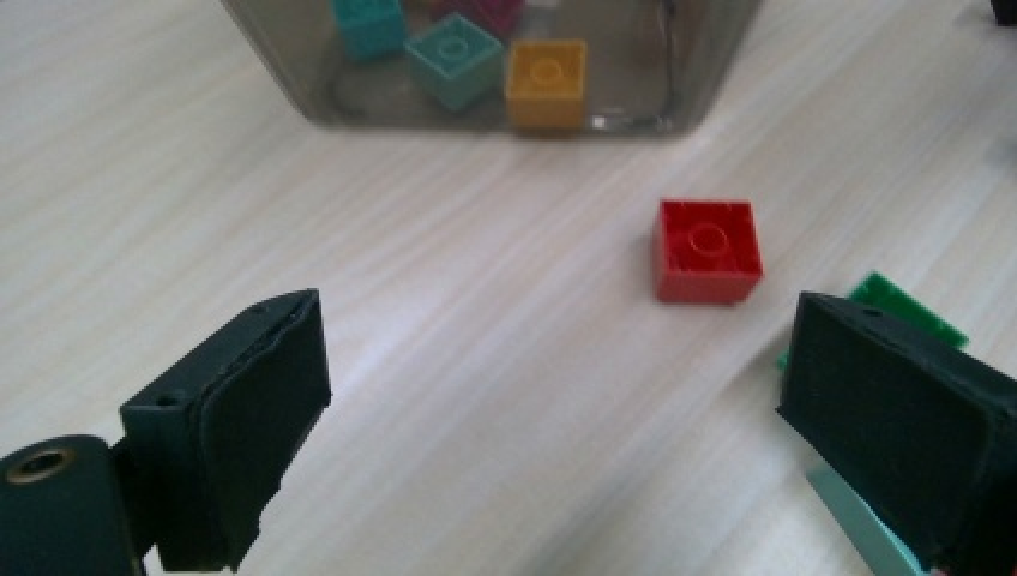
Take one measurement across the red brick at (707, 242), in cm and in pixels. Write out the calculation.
True size ≈ 3.6 cm
Edge pixels: (707, 202), (707, 303)
Apparent size = 303 - 202 = 101 px
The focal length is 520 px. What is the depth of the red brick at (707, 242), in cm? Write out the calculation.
Depth = focal length · true size / apparent size = 520 · 3.6 / 101 = 18.5 cm
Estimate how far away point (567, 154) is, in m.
0.233
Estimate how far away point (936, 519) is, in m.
0.066
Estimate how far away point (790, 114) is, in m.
0.237
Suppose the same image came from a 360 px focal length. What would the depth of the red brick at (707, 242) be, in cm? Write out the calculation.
Depth = focal length · true size / apparent size = 360 · 3.6 / 101 = 12.8 cm
